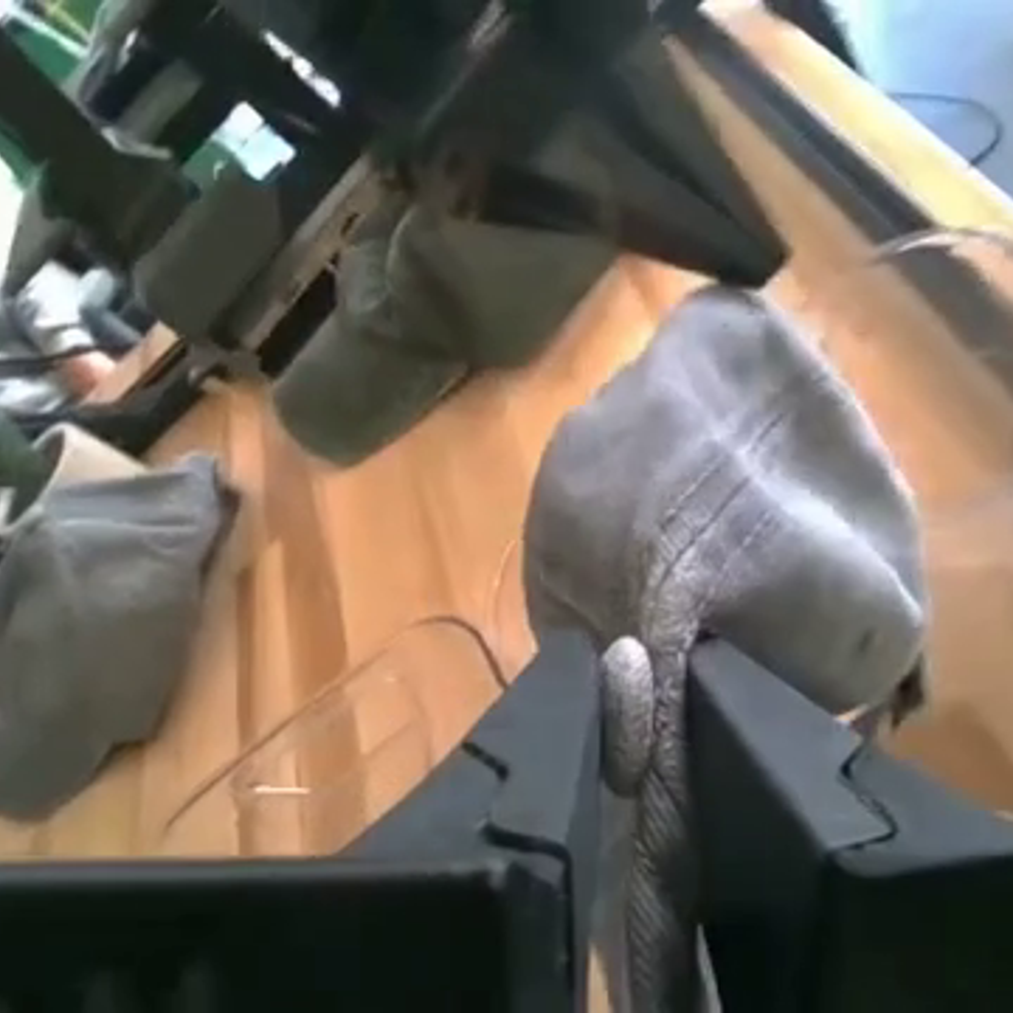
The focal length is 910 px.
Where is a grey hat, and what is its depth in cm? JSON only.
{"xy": [85, 614], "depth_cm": 51.7}
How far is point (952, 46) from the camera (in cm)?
163.0
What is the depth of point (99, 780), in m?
0.572
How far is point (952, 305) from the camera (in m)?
0.343
